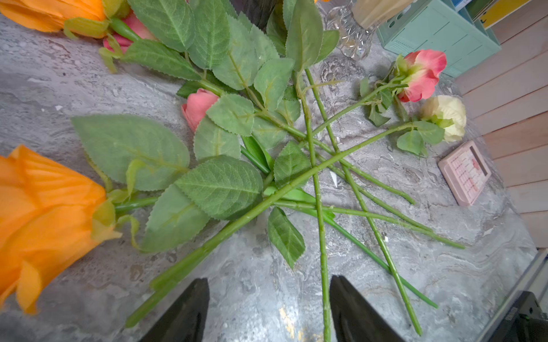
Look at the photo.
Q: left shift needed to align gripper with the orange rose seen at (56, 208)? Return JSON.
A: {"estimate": true}
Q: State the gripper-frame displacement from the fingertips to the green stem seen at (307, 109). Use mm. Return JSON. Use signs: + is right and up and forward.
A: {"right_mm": 36, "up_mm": 58, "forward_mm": 124}
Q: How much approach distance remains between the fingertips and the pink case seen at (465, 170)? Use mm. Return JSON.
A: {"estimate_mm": 241}
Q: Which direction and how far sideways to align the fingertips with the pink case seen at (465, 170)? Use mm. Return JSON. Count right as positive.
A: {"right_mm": 345}
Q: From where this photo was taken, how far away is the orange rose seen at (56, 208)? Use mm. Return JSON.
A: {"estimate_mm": 79}
